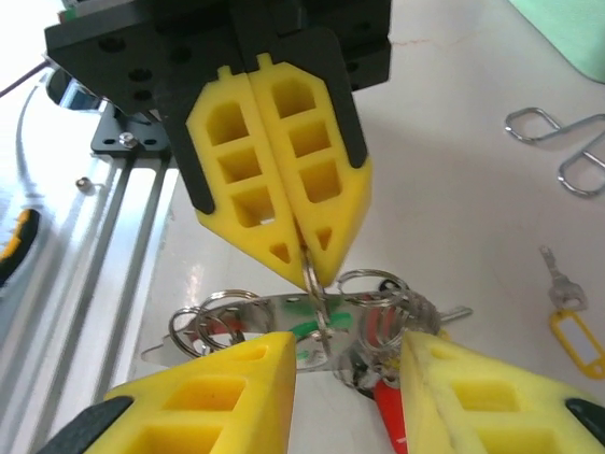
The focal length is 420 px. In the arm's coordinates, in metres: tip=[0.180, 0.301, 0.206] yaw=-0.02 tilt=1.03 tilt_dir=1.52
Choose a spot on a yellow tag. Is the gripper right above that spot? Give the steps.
Yellow tag: at (571, 330)
Where the gripper would land: (329, 424)
Gap right in the picture ≈ 0.165 m
Gap up in the picture ≈ 0.059 m
Picture right, in the arm's axes = (cos(yaw), sin(yaw)) = (cos(-0.02), sin(-0.02)) = (1.000, -0.020)
Picture up, in the arm's axes = (-sin(yaw), cos(yaw)) = (0.020, 1.000)
Move = gap right × picture right + gap up × picture up = 0.165 × (1.000, -0.020) + 0.059 × (0.020, 1.000) = (0.166, 0.056) m
Goal = tip + move = (0.180, 0.301) + (0.166, 0.056) = (0.346, 0.357) m
Length of the move = √(0.166² + 0.056²) = 0.175 m
Lined up (within 0.02 m)? 0.175 ≥ 0.02, so no
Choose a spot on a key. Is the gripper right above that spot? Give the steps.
Key: at (567, 296)
Where the gripper would land: (329, 424)
Gap right in the picture ≈ 0.170 m
Gap up in the picture ≈ 0.085 m
Picture right, in the arm's axes = (cos(yaw), sin(yaw)) = (cos(-0.02), sin(-0.02)) = (1.000, -0.020)
Picture up, in the arm's axes = (-sin(yaw), cos(yaw)) = (0.020, 1.000)
Move = gap right × picture right + gap up × picture up = 0.170 × (1.000, -0.020) + 0.085 × (0.020, 1.000) = (0.172, 0.082) m
Goal = tip + move = (0.180, 0.301) + (0.172, 0.082) = (0.352, 0.383) m
Length of the move = √(0.172² + 0.082²) = 0.191 m
Lined up (within 0.02 m)? 0.191 ≥ 0.02, so no
